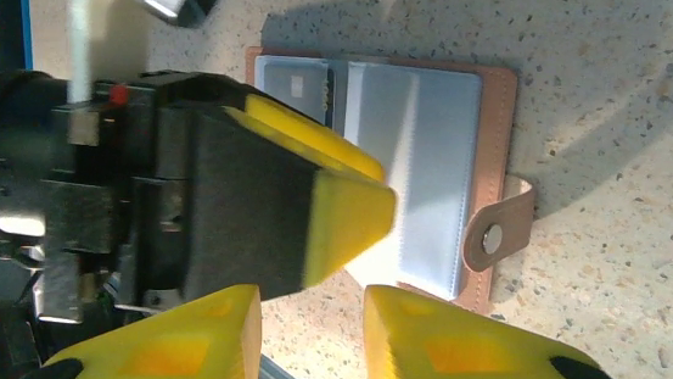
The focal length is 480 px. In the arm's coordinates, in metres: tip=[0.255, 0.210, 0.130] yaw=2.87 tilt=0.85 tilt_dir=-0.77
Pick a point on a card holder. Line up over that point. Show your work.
Card holder: pixel (502, 202)
Going straight down, the gripper lands at: (510, 216)
Offset right in the image ≈ -0.002 m
Offset up in the image ≈ 0.004 m
Image right, in the arm's axes = (cos(yaw), sin(yaw)) = (cos(2.87), sin(2.87)) = (-0.963, 0.268)
Image up, in the arm's axes = (-sin(yaw), cos(yaw)) = (-0.268, -0.963)
Move = offset right · image right + offset up · image up = -0.002 · (-0.963, 0.268) + 0.004 · (-0.268, -0.963) = (0.001, -0.004) m
New position = tip + move = (0.255, 0.210) + (0.001, -0.004) = (0.256, 0.206) m
Length of the move = √(0.001² + (-0.004)²) = 0.004 m
Lined up before moving (within 0.02 m)? 0.004 < 0.02, so yes
